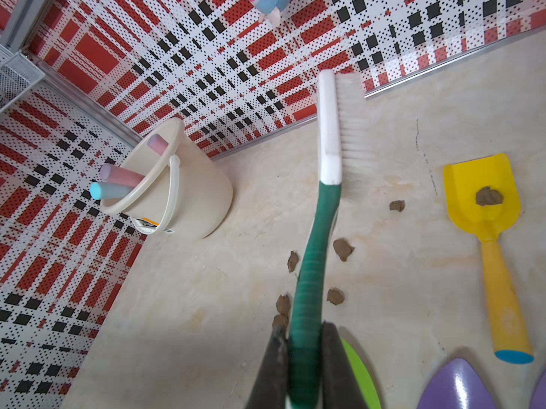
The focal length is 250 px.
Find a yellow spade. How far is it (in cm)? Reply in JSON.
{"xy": [485, 221], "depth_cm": 28.2}
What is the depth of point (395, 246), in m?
0.327
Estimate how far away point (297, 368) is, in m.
0.077
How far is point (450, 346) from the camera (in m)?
0.247
